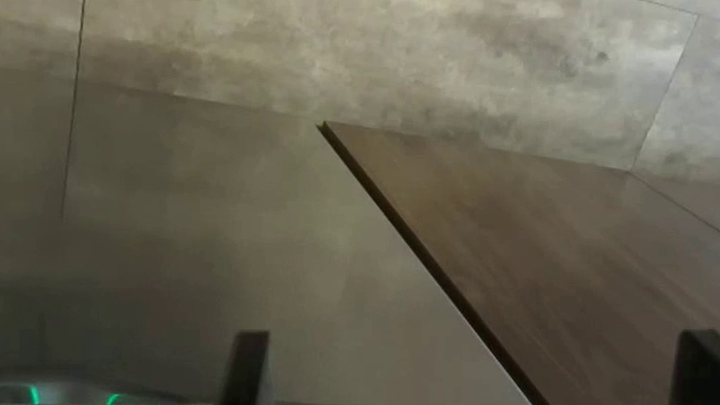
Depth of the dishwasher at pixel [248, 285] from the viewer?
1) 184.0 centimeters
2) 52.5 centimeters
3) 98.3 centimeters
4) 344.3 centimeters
2
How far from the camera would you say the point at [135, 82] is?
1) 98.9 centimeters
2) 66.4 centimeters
1
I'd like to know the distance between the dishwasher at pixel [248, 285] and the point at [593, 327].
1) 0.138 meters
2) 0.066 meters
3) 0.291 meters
3
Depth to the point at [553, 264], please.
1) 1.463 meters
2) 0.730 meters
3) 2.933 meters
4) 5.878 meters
2
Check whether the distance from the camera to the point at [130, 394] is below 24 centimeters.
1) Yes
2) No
2
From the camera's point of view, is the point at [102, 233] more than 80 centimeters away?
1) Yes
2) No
2
